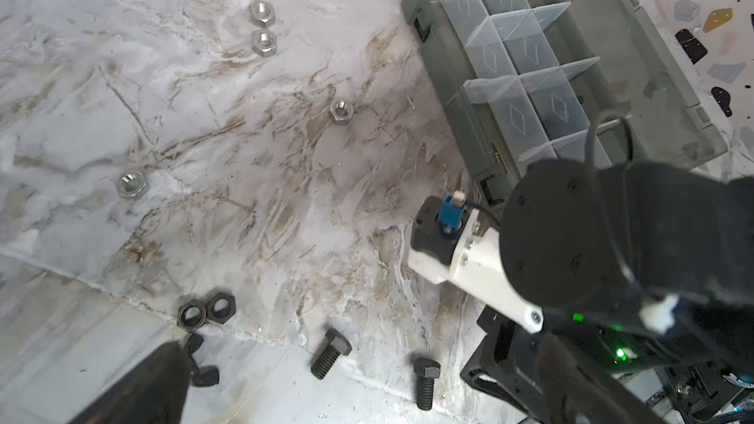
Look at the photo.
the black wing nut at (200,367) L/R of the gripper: left
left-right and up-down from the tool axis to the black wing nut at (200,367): left by 12.7 cm and down by 17.1 cm
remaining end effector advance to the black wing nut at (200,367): 12.2 cm
